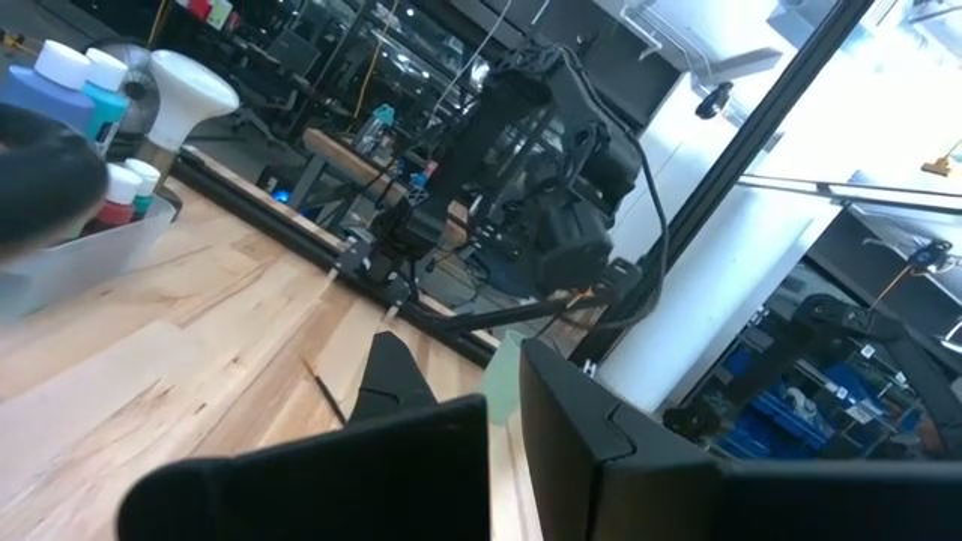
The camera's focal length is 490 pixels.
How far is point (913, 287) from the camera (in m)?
4.023
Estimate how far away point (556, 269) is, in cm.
47.3
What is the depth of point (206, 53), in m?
3.624
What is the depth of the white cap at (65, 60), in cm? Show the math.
Actual size ≈ 2.6 cm
Endpoints: (56, 81), (71, 48)
Apparent size = √((71 - 56)² + (81 - 48)²) = 36 px
Distance = focal length · actual size / apparent size = 490 · 2.6 / 36 = 35.4 cm
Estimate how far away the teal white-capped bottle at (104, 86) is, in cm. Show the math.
Actual size ≈ 7.7 cm
Endpoints: (103, 51), (107, 147)
Apparent size = √((107 - 103)² + (147 - 51)²) = 96 px
Distance = focal length · actual size / apparent size = 490 · 7.7 / 96 = 39.3 cm
